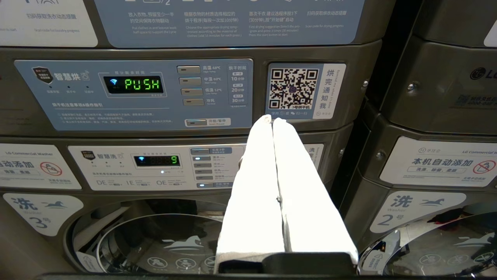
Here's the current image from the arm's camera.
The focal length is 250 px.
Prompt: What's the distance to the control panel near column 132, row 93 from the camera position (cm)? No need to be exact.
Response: around 33 cm

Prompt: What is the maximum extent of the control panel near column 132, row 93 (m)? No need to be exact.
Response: around 0.29 m

